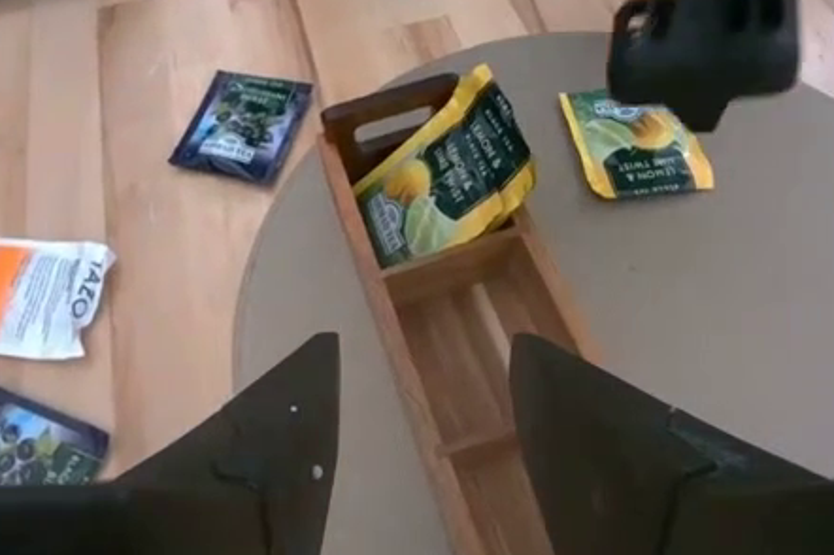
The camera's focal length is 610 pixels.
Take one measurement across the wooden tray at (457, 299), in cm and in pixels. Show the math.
True size ≈ 7.6 cm
Edges: (392, 366), (569, 305)
Apparent size = √((569 − 392)² + (366 − 305)²) = 187 px
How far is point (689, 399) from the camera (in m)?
0.276
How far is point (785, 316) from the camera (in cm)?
29.0
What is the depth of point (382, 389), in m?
0.289
